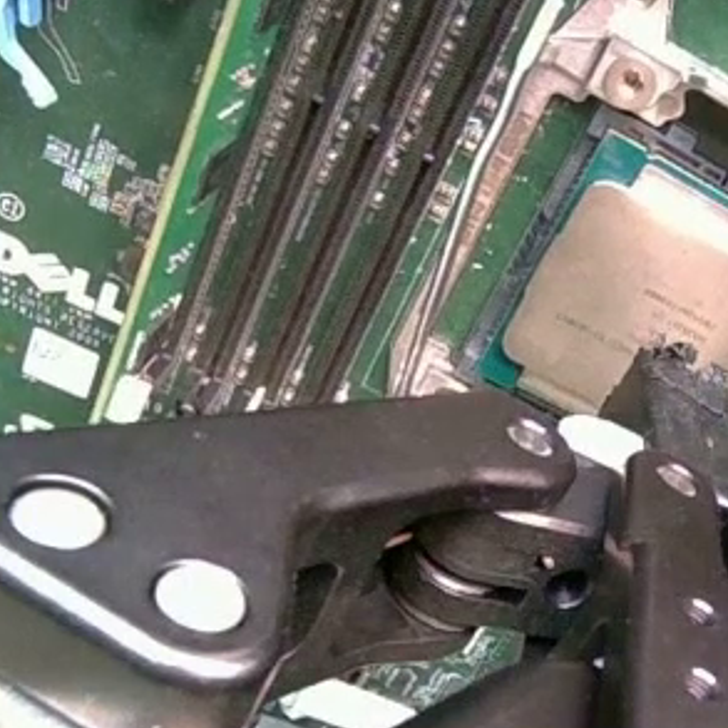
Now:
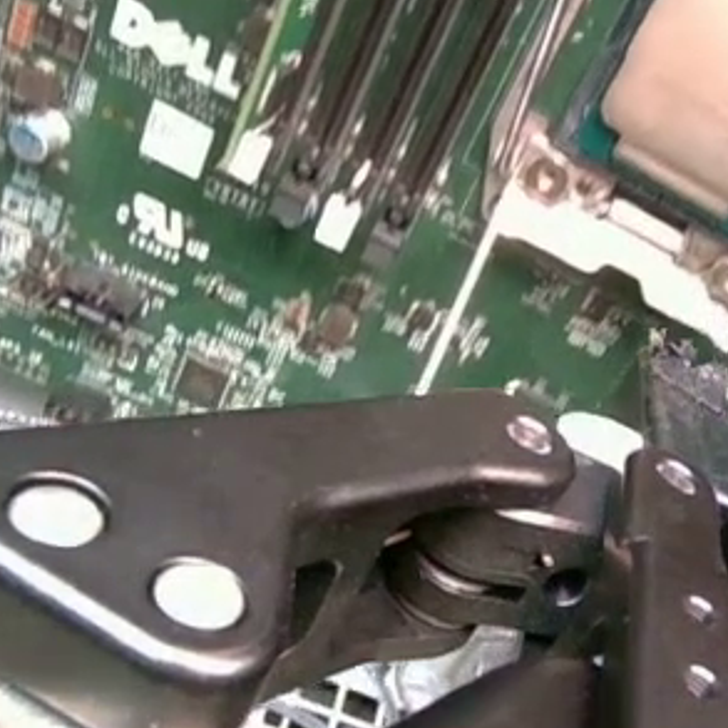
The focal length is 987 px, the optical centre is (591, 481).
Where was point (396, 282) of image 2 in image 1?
hidden
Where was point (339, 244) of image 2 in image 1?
hidden
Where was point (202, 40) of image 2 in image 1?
[81, 269]
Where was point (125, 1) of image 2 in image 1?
out of view
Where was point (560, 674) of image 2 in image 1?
on the gripper
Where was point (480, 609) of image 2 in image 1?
on the gripper
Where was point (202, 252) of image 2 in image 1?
hidden
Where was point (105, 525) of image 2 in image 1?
on the gripper
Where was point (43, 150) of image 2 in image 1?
out of view
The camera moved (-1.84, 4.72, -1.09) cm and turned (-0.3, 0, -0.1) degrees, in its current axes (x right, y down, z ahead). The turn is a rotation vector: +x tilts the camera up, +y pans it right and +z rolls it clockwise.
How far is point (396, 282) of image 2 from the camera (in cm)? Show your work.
Same point in image 1: hidden, so can't triangulate
Estimated depth ≈ 22.3 cm
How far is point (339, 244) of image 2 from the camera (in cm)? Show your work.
Same point in image 1: hidden, so can't triangulate
Estimated depth ≈ 19.9 cm
